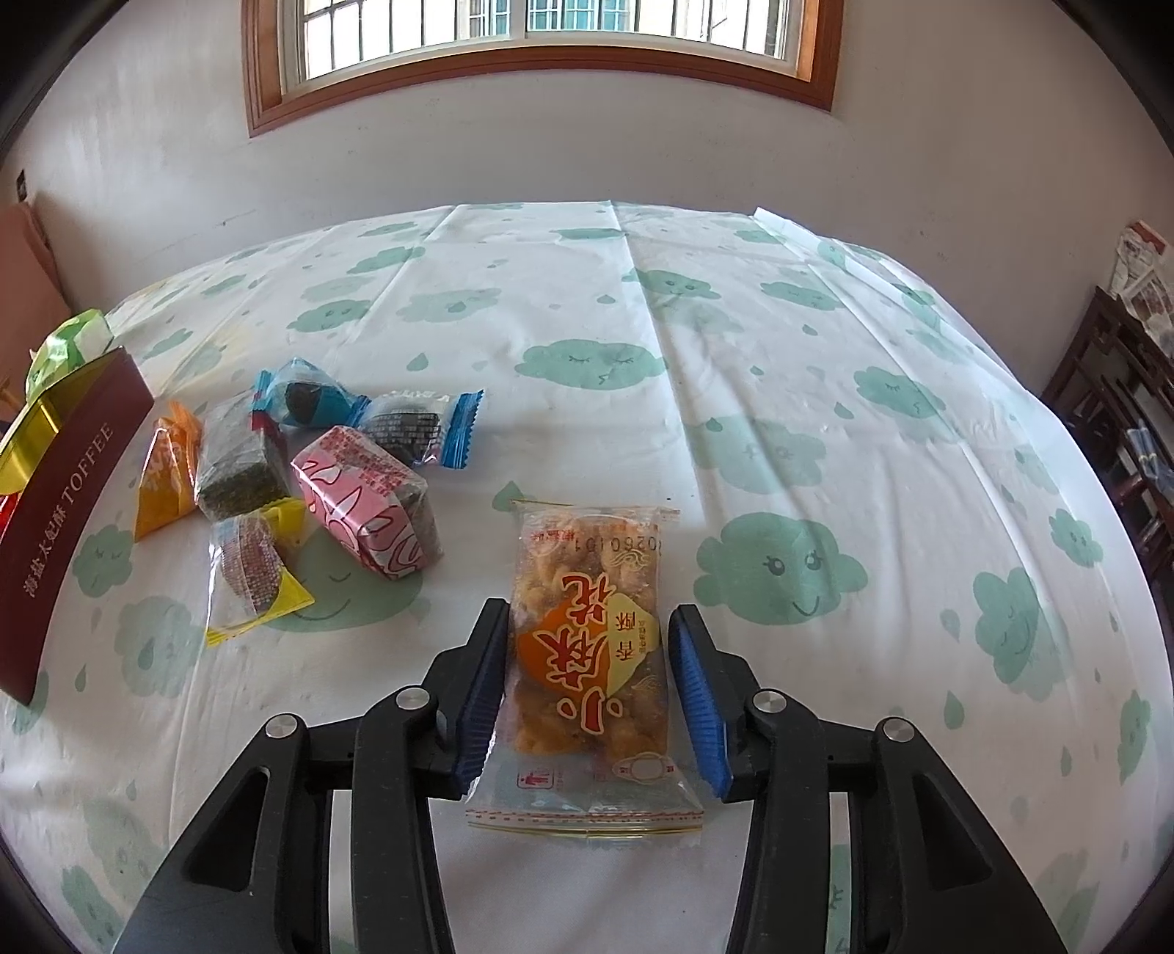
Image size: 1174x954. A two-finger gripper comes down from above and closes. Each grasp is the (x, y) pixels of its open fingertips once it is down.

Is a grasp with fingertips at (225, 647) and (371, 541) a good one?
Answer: No

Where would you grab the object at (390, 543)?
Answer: [[312, 584], [431, 465]]

